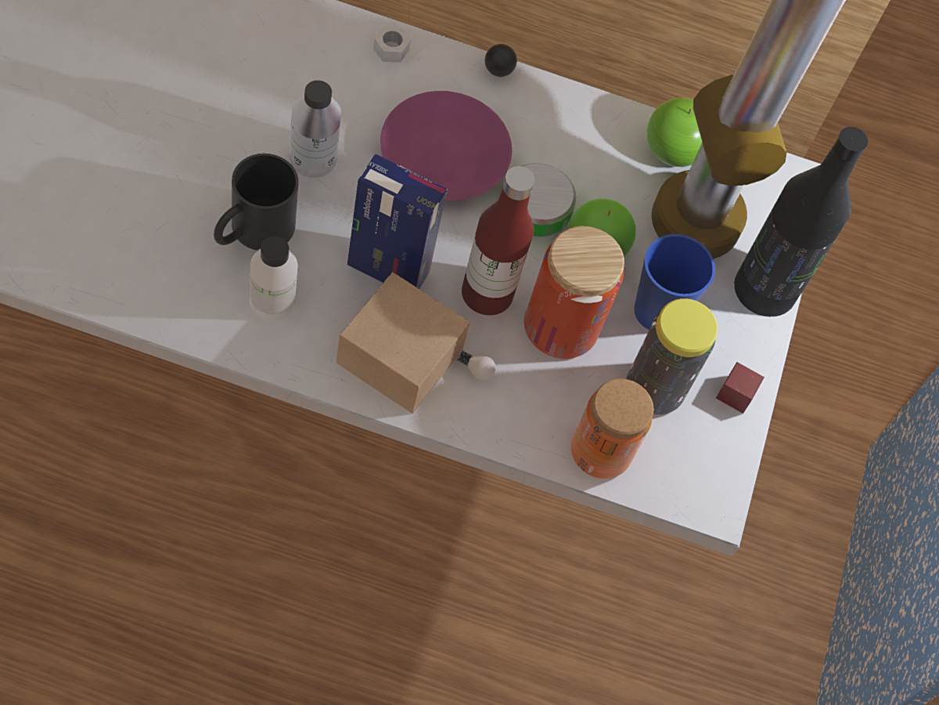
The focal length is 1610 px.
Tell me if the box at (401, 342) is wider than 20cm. No
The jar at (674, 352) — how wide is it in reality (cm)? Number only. 7
